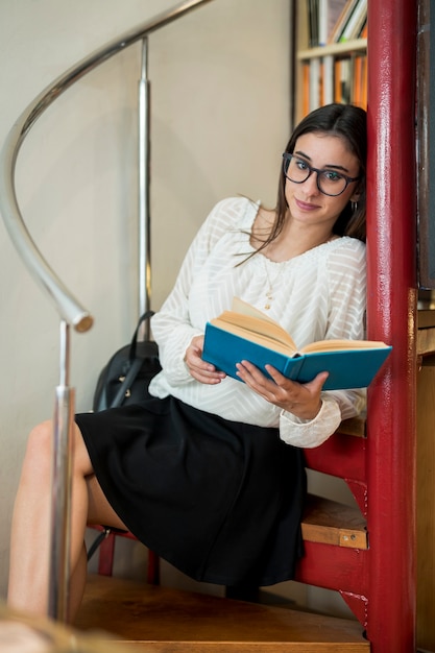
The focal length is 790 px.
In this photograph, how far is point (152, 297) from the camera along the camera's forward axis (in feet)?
7.97

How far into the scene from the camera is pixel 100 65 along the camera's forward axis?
2148 mm

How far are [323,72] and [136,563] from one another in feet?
5.92

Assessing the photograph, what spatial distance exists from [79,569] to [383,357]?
74cm

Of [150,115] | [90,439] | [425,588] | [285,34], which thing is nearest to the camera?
[90,439]

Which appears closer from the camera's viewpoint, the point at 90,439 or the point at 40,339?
the point at 90,439

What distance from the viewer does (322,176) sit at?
1725 millimetres

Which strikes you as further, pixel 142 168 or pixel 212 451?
pixel 142 168

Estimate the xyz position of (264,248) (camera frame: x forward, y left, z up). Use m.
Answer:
(1.87, -0.11, 0.18)

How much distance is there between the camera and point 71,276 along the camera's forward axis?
2107mm

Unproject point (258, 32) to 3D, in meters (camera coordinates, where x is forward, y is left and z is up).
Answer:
(2.71, -0.14, 1.01)

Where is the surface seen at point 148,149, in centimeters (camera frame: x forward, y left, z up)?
(222, 19, 50)

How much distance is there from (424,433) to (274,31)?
1.60m

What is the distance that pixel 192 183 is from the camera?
98.3 inches

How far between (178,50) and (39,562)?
1594mm

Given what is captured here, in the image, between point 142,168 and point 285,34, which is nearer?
point 142,168

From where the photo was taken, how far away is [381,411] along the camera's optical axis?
5.49 feet

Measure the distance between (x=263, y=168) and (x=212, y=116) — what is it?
1.05 feet

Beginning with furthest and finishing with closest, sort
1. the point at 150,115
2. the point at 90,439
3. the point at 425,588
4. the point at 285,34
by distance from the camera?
the point at 285,34 > the point at 150,115 > the point at 425,588 > the point at 90,439

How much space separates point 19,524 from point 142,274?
36.4 inches

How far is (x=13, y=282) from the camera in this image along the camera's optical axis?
76.2 inches

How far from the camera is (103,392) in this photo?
2.09m

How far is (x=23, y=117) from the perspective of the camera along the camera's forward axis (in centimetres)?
177
